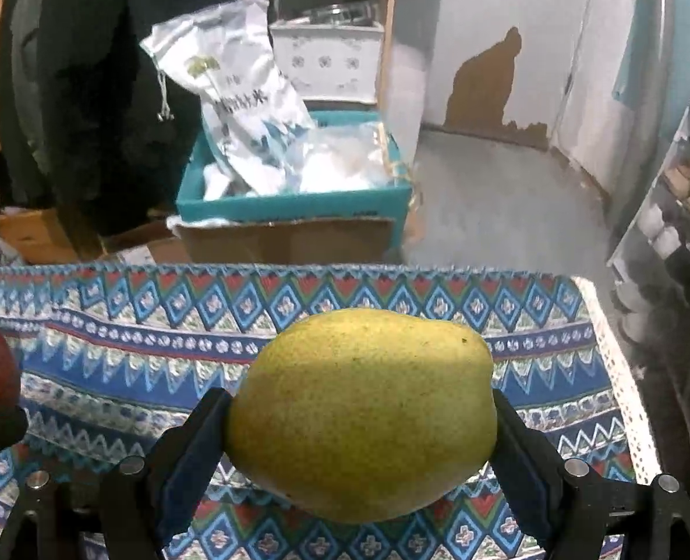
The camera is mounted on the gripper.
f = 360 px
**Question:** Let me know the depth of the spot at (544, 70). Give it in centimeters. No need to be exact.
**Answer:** 125 cm

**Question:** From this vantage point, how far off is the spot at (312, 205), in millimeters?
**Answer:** 497 mm

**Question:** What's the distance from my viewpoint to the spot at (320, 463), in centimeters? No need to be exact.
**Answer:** 8 cm

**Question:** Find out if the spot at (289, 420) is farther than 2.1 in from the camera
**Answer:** Yes

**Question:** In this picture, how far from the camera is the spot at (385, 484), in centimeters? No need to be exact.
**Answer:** 8 cm

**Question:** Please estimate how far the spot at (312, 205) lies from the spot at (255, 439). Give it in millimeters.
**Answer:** 436 mm

